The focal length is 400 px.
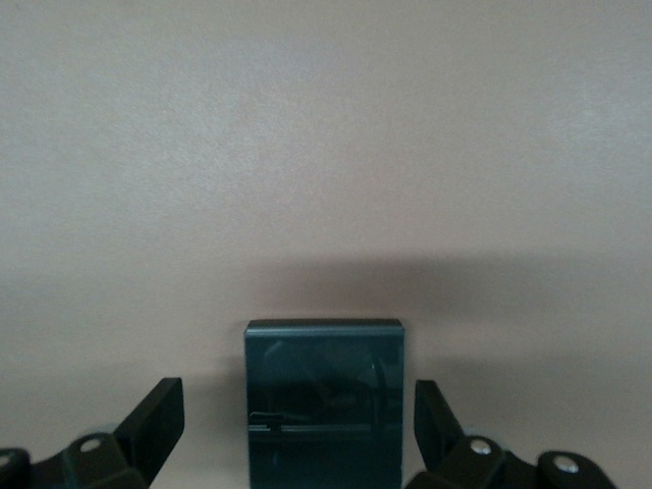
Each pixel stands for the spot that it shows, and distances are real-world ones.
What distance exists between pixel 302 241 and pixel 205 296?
2.12 inches

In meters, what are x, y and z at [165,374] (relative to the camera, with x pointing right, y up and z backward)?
(-0.080, -0.063, -0.193)

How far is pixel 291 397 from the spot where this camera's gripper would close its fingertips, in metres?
0.019

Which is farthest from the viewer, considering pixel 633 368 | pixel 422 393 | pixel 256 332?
pixel 633 368

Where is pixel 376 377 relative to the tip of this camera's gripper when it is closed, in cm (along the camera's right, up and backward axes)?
(3.3, 0.0, -1.6)

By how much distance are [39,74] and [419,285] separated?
20.4 centimetres

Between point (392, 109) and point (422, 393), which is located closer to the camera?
point (422, 393)

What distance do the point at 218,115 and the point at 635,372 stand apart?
24.1 centimetres

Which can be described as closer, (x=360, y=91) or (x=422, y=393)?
(x=422, y=393)

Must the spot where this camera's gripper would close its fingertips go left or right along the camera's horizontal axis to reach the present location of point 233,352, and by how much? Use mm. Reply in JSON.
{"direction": "left", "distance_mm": 36}

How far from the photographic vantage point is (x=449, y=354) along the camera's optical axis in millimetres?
195

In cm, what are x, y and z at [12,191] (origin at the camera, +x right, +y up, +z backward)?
(-14.9, 2.6, -18.5)

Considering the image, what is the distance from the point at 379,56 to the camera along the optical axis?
18.2 centimetres

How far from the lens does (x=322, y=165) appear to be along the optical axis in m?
0.186

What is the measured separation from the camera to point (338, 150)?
18.6cm

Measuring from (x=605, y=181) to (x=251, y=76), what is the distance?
0.176 metres

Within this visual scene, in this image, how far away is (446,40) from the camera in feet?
0.598

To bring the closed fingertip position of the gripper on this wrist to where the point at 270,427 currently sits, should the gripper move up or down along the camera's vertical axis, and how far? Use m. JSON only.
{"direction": "down", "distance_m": 0.023}

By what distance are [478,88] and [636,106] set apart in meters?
0.076

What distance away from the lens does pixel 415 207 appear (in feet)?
0.618

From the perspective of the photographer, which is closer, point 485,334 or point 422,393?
point 422,393

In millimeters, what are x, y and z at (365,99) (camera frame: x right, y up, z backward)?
(17, 69, -184)

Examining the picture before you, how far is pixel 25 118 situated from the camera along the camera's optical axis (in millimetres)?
182

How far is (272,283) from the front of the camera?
190 mm

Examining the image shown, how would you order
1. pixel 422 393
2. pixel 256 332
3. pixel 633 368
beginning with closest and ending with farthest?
pixel 422 393, pixel 256 332, pixel 633 368

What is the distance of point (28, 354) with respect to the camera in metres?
0.191

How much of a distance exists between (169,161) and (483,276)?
16.0cm
